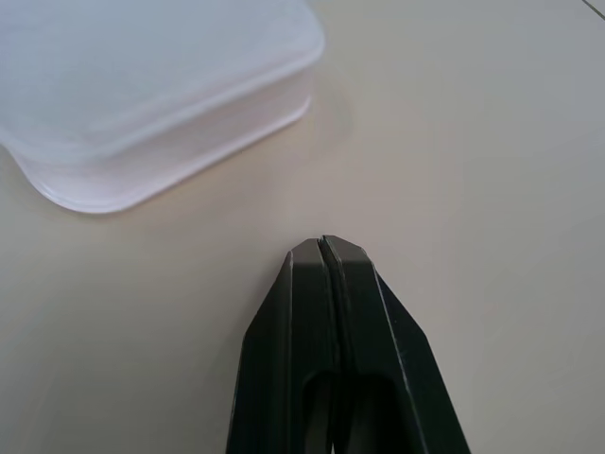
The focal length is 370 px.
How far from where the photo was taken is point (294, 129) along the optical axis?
0.392 feet

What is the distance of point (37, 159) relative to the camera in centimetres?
7.6

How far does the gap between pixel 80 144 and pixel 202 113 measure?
2.7 cm

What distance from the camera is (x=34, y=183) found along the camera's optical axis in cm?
9.3

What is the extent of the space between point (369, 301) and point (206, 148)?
2.41 inches

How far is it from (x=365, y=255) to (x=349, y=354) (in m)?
0.024

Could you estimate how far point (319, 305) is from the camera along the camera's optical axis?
65 mm

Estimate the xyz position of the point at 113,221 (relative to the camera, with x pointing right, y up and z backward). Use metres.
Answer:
(-0.048, 0.001, -0.098)

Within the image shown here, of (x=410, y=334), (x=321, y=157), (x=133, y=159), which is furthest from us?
(x=321, y=157)

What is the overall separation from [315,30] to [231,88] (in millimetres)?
32

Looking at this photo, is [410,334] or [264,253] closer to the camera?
[410,334]

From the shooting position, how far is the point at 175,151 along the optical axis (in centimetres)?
9.2

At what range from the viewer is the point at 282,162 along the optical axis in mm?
114

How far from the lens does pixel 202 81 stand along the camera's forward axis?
86 millimetres

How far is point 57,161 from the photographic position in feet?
0.251

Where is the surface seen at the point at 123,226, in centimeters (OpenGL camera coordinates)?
(-4.6, 0.0, -9.8)

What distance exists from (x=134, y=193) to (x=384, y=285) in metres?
0.066

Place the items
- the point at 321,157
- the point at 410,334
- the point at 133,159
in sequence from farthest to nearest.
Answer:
the point at 321,157 → the point at 133,159 → the point at 410,334

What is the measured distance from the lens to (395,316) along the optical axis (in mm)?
64

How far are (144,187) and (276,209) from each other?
0.117 feet

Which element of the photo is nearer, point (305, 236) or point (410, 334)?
point (410, 334)

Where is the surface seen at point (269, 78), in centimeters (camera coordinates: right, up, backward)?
(-0.7, 3.7, -9.3)
